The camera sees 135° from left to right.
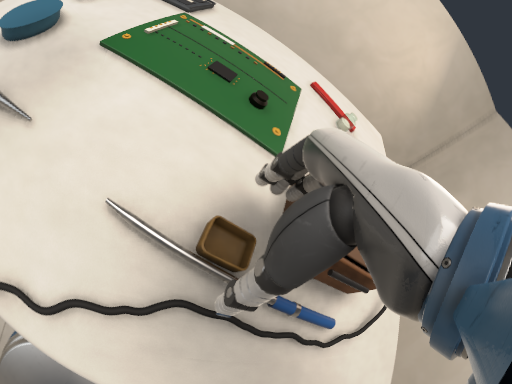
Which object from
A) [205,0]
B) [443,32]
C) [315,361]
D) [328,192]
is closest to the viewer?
[328,192]

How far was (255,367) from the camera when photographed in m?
0.237

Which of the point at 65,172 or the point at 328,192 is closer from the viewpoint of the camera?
the point at 328,192

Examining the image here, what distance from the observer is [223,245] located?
0.971 ft

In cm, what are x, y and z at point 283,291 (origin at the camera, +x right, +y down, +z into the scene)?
(1.8, 6.4, 12.9)

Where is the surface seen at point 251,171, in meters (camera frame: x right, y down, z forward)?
(-0.008, -0.037, 0.387)

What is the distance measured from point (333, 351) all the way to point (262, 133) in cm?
45.3

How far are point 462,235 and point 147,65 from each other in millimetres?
487

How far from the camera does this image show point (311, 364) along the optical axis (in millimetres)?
279

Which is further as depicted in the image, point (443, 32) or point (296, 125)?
point (443, 32)

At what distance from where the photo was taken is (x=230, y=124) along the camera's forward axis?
404 millimetres

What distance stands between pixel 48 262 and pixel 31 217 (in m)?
0.061

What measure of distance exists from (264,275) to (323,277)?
0.243 metres

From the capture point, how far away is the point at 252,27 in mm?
748

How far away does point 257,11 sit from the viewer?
134.0 centimetres

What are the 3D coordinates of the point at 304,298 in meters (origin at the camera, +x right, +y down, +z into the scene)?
(0.082, 0.181, 0.332)

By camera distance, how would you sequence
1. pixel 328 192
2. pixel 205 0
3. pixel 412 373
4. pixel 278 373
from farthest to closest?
pixel 412 373 → pixel 205 0 → pixel 278 373 → pixel 328 192

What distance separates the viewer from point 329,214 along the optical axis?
0.323 ft

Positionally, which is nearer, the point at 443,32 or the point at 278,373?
the point at 278,373

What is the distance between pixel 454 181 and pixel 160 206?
2.232 m

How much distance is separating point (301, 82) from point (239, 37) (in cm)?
27.7

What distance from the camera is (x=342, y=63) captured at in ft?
4.915

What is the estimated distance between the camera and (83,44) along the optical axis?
0.284m
